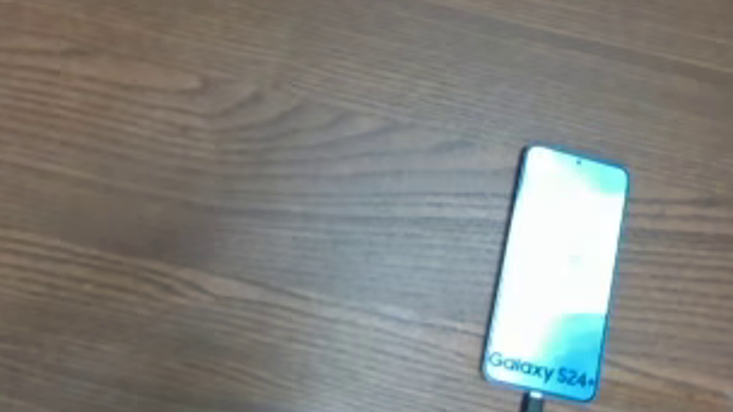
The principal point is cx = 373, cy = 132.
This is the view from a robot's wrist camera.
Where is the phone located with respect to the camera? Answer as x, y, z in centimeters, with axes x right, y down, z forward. (11.0, 14.4, 49.9)
